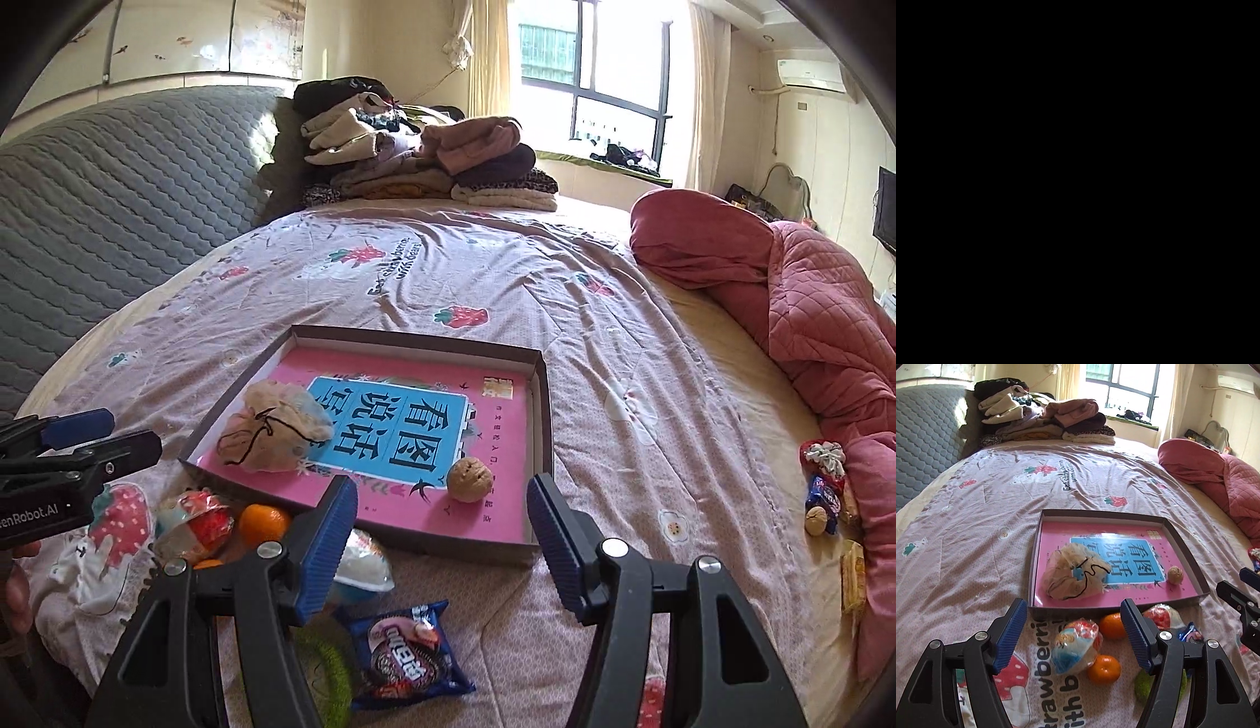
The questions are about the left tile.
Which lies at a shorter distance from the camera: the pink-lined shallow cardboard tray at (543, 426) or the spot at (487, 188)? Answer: the pink-lined shallow cardboard tray at (543, 426)
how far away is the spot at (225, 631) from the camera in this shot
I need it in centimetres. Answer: 15.5 centimetres
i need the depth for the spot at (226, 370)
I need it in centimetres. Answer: 36.1 centimetres
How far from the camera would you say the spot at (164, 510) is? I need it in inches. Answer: 6.7 inches
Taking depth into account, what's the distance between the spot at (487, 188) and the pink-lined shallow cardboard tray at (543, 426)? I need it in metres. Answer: 1.072 metres
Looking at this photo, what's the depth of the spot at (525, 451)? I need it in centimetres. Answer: 28.5 centimetres
